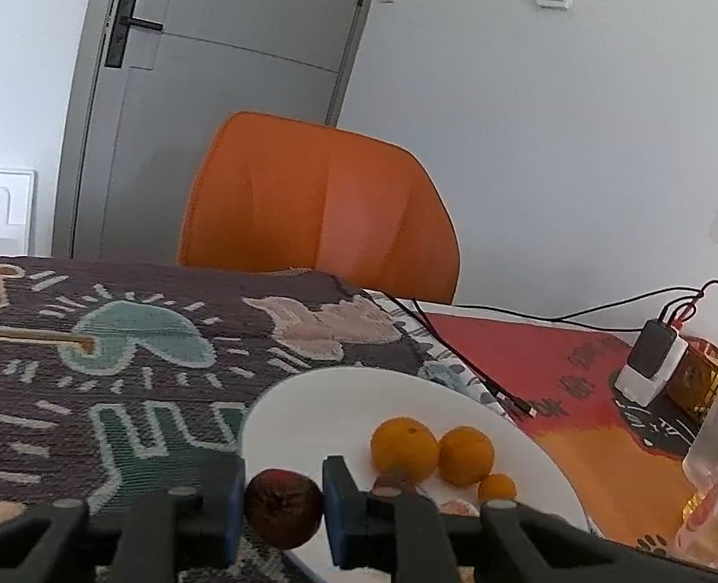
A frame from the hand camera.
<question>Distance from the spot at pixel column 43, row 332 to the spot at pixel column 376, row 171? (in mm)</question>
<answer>Roughly 656 millimeters in a straight line.</answer>
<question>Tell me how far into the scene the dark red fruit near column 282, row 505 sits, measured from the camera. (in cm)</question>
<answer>Its depth is about 11.9 centimeters.</answer>
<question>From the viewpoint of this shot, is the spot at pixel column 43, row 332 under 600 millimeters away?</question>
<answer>yes</answer>
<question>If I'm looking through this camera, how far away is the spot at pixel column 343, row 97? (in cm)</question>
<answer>Its depth is about 176.2 centimeters.</answer>
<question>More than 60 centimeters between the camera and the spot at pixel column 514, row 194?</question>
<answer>yes</answer>
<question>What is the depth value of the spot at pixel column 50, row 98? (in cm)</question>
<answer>130.9 centimeters, roughly.</answer>
